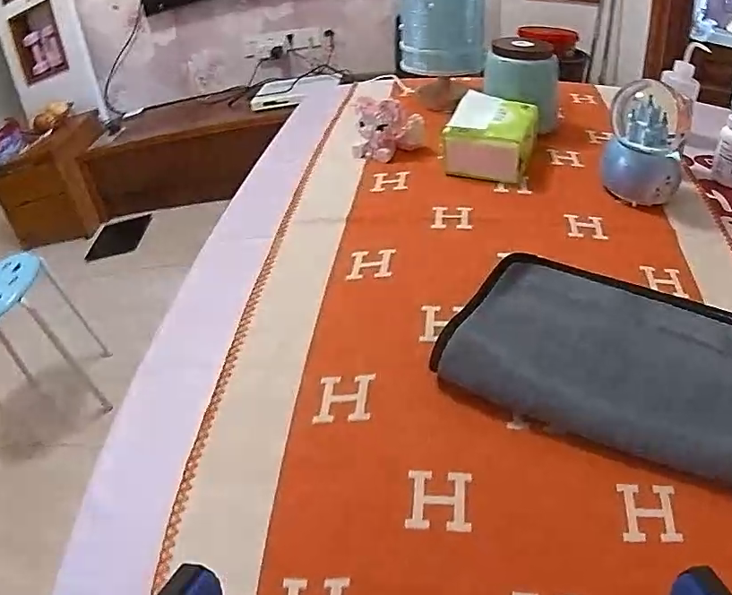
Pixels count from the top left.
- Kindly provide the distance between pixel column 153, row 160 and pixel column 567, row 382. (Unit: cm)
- 221.5 cm.
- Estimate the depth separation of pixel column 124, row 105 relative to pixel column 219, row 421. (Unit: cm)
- 200.9 cm.
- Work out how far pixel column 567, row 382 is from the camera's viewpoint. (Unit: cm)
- 40.1 cm.
